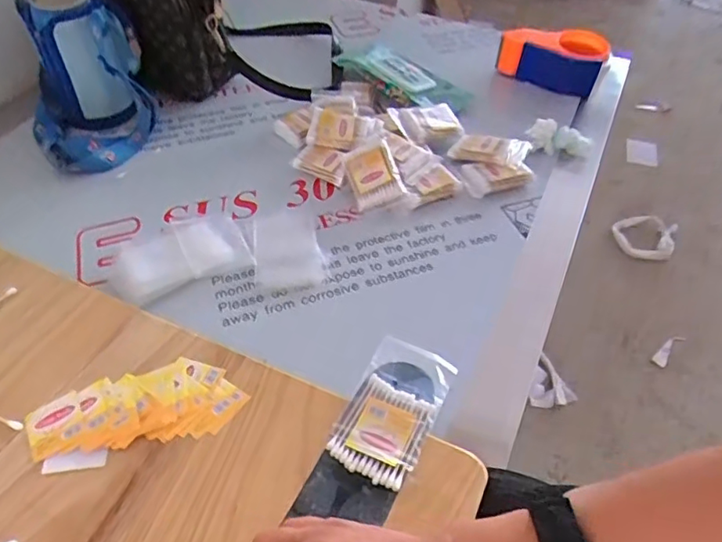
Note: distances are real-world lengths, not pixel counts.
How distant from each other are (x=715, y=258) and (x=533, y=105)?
679 mm

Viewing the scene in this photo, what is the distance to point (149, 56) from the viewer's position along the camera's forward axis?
76.5 centimetres

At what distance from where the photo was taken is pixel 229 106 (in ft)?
2.69

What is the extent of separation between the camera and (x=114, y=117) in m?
0.75

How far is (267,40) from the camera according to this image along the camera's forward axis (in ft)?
3.19

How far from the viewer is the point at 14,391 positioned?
437 millimetres

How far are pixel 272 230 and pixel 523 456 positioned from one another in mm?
624

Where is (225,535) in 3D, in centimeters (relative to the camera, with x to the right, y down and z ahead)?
(-8.7, 17.0, 36.2)

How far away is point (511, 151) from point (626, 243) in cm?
79.6

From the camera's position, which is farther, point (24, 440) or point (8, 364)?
point (8, 364)

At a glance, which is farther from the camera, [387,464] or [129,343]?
[129,343]

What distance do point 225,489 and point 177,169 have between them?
46.8 centimetres

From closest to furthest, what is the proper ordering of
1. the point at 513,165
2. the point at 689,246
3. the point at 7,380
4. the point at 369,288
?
the point at 7,380
the point at 369,288
the point at 513,165
the point at 689,246

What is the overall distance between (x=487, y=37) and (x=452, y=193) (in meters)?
0.41

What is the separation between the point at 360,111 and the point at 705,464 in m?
0.61

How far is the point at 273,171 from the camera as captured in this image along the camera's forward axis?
2.338ft

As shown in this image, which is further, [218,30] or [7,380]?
[218,30]

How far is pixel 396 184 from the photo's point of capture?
2.166ft

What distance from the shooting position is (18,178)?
0.69 metres

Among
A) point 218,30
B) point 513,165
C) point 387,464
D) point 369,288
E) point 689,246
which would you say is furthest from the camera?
point 689,246

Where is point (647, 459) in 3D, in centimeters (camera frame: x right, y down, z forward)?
(50.7, 33.4, 99.9)

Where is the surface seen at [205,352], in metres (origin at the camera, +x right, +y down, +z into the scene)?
(-0.129, 0.067, 0.469)

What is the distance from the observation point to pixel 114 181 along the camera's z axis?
701 millimetres
